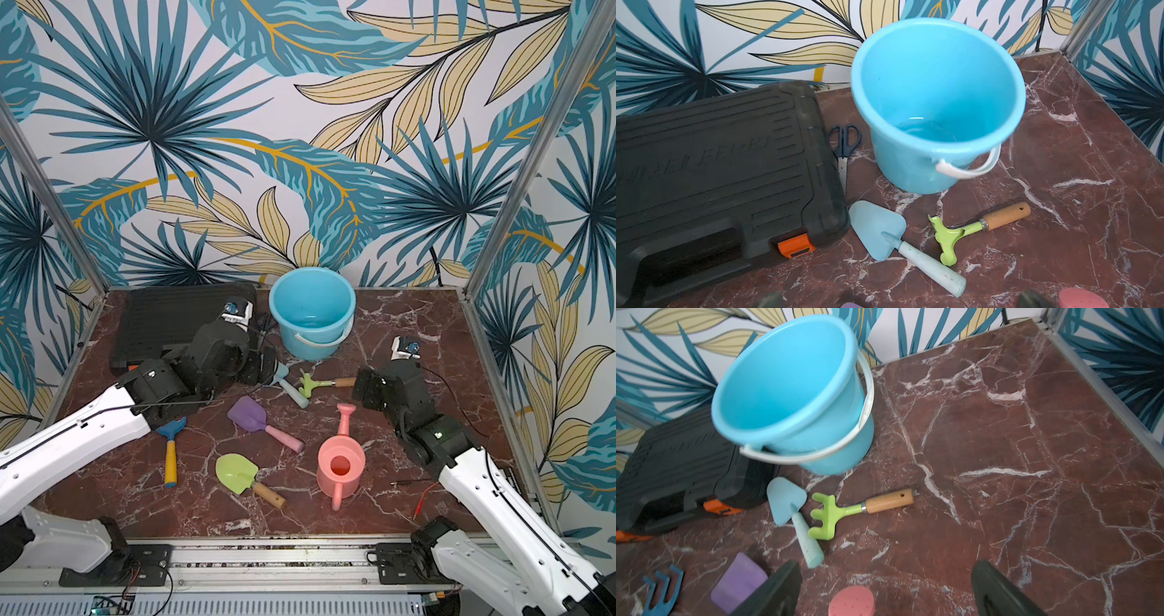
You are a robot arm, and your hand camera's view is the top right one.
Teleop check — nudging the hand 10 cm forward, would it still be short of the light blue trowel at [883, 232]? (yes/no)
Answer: Yes.
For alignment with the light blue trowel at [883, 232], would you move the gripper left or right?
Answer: Left.
